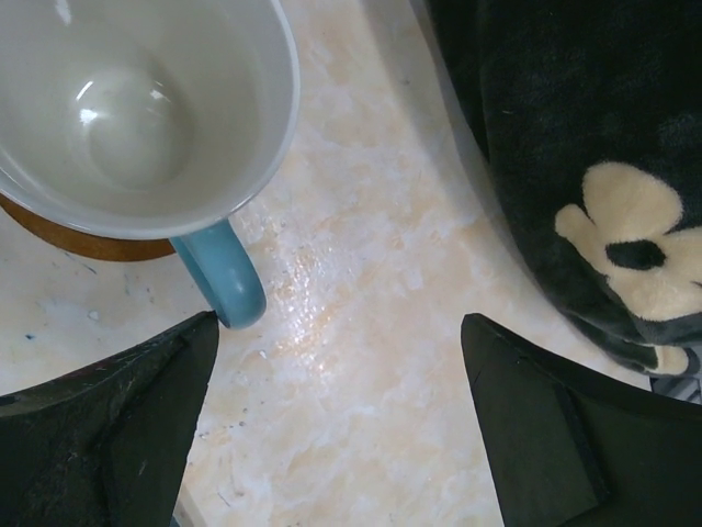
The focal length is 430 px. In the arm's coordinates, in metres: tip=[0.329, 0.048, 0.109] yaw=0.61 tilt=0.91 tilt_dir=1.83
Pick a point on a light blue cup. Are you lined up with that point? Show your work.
Light blue cup: pixel (149, 110)
Spot straight below the gripper: (272, 298)
Gap right in the image ≈ -0.060 m
Gap up in the image ≈ 0.091 m
Image right, in the arm's axes = (cos(yaw), sin(yaw)) = (cos(0.61), sin(0.61)) = (0.820, 0.573)
Image up, in the arm's axes = (-sin(yaw), cos(yaw)) = (-0.573, 0.820)
Move = gap right × image right + gap up × image up = -0.060 × (0.820, 0.573) + 0.091 × (-0.573, 0.820) = (-0.101, 0.040) m
New position = tip + move = (0.329, 0.048) + (-0.101, 0.040) = (0.228, 0.088) m
Length of the move = √((-0.101)² + 0.040²) = 0.109 m
Lined up (within 0.02 m)? 0.109 ≥ 0.02, so no
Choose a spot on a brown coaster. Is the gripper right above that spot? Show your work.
Brown coaster: pixel (81, 244)
Spot straight below the gripper: (272, 298)
Gap right in the image ≈ -0.087 m
Gap up in the image ≈ 0.028 m
Image right, in the arm's axes = (cos(yaw), sin(yaw)) = (cos(0.61), sin(0.61)) = (0.820, 0.573)
Image up, in the arm's axes = (-sin(yaw), cos(yaw)) = (-0.573, 0.820)
Move = gap right × image right + gap up × image up = -0.087 × (0.820, 0.573) + 0.028 × (-0.573, 0.820) = (-0.087, -0.027) m
New position = tip + move = (0.329, 0.048) + (-0.087, -0.027) = (0.242, 0.021) m
Length of the move = √((-0.087)² + (-0.027)²) = 0.091 m
Lined up (within 0.02 m)? 0.091 ≥ 0.02, so no
